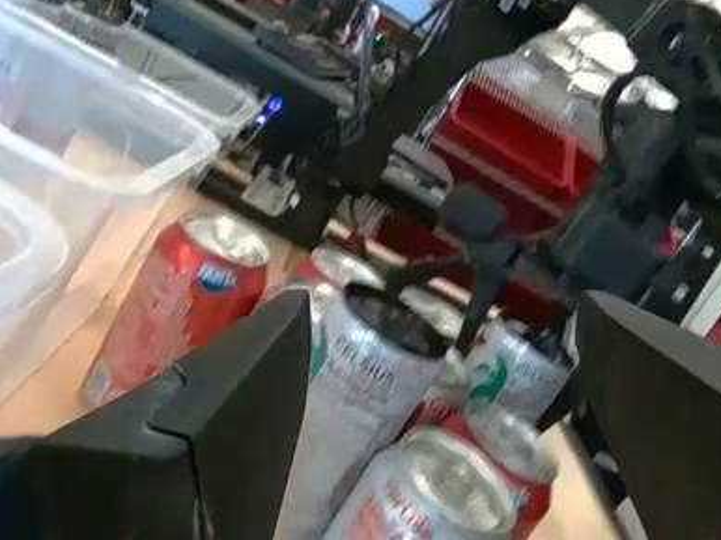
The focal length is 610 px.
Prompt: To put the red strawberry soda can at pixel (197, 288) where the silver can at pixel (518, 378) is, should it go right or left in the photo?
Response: right

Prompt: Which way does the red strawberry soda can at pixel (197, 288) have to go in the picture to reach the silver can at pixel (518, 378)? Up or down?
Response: down

